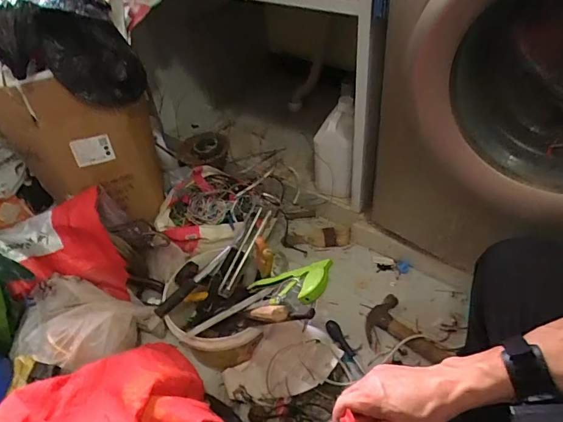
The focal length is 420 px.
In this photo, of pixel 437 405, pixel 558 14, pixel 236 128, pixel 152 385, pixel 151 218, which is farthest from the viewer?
pixel 236 128

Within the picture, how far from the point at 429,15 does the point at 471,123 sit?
0.272 m

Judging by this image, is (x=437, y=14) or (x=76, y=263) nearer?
(x=437, y=14)

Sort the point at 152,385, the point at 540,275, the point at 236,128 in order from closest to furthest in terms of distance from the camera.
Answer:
the point at 540,275 → the point at 152,385 → the point at 236,128

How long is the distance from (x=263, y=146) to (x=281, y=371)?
0.830 m

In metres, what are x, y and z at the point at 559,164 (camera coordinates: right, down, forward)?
(0.476, -0.079, 0.713)

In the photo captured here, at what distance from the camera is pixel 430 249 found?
0.976 m

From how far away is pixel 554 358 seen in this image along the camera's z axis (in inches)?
16.11

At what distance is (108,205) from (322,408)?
25.17 inches

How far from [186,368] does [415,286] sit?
580 millimetres

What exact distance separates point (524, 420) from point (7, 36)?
928mm

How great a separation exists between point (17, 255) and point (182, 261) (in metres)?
0.350

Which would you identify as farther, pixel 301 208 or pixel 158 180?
pixel 301 208

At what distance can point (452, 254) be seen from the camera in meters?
0.939

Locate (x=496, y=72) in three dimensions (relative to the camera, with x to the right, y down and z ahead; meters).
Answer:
(0.385, -0.248, 0.748)

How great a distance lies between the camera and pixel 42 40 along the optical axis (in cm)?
77.2

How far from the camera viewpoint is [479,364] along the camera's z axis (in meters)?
0.438

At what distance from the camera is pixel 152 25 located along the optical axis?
3.738ft

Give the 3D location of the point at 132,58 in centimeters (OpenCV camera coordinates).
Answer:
(-30.2, -30.8, 84.4)

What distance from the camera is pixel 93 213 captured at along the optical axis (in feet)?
2.828

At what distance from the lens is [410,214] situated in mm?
1051

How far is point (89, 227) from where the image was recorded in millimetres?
886

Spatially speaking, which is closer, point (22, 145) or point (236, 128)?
point (22, 145)
